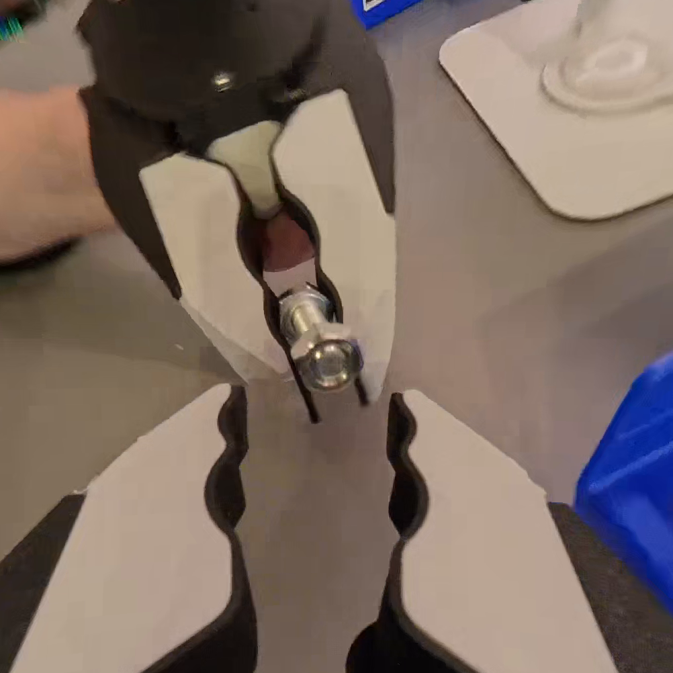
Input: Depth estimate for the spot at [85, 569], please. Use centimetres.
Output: 7.0 cm
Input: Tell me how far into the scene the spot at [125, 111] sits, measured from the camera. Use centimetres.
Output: 18.1 cm
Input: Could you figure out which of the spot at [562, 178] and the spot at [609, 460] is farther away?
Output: the spot at [562, 178]
